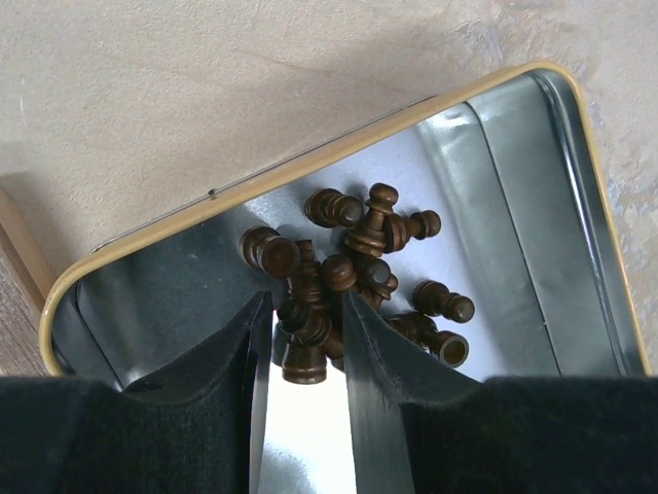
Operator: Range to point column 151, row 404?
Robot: roughly 42 millimetres
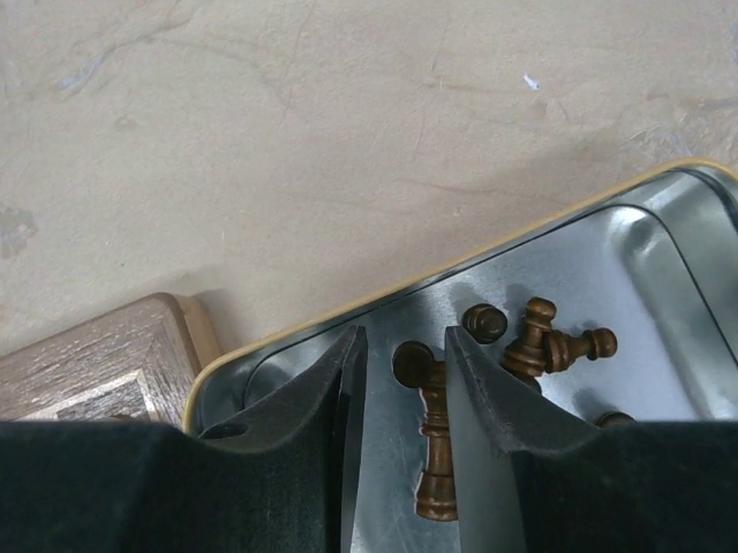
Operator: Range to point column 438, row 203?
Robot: roughly 203 millimetres
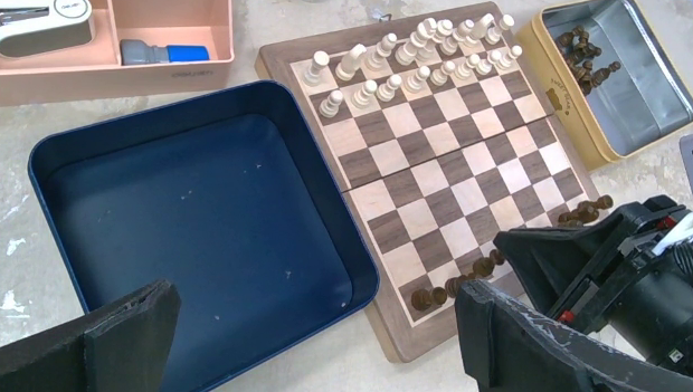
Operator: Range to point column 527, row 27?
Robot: roughly 522 millimetres
